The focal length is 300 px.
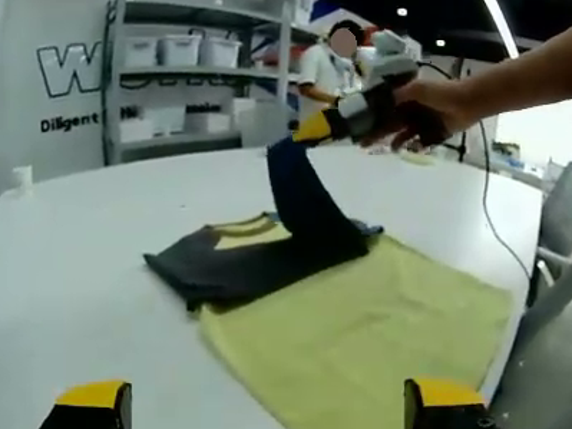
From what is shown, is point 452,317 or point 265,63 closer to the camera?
point 452,317

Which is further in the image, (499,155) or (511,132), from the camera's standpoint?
(511,132)

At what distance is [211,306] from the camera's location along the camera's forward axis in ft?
0.967

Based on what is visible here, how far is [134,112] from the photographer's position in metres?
2.407

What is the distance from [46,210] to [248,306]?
573mm

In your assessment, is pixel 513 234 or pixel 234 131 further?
pixel 234 131

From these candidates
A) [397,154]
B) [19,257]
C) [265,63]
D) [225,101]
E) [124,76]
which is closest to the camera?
[19,257]

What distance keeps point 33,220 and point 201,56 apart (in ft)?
7.022

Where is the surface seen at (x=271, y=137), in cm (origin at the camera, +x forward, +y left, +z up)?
(258.3, 12.1, 67.3)

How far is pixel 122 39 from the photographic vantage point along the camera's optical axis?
5.530 ft

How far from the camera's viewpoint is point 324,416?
186 millimetres

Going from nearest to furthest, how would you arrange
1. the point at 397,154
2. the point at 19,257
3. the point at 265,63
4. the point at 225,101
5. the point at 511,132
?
the point at 19,257, the point at 397,154, the point at 265,63, the point at 225,101, the point at 511,132

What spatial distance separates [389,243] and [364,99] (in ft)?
0.840

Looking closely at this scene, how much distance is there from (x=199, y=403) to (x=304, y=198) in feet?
0.897

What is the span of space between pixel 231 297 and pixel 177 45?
88.71 inches

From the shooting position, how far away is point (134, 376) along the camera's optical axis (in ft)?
0.663

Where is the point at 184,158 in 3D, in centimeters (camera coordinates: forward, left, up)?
(108.4, 37.7, 21.5)

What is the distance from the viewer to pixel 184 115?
2.453m

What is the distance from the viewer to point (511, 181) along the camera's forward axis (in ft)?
4.798

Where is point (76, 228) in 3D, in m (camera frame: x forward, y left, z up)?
(0.461, 0.381, -0.017)

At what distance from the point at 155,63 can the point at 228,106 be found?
2.807 feet

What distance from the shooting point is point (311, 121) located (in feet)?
1.117

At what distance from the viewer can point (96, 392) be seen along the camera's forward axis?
0.077 meters
